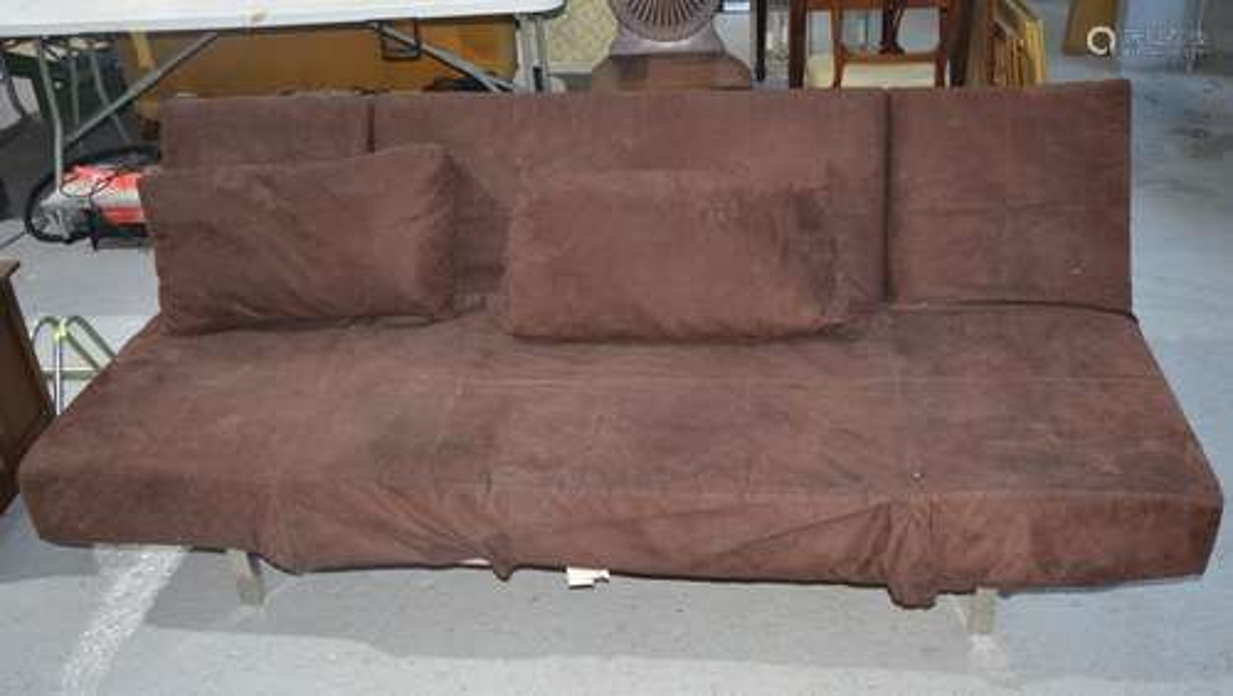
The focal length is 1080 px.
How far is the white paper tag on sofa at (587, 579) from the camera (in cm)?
181.2
